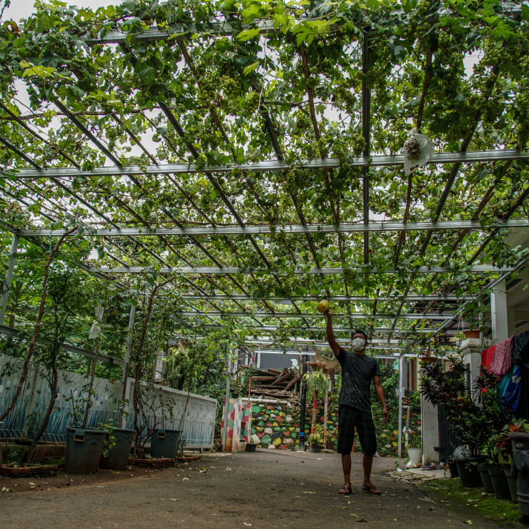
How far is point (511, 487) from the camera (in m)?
4.941
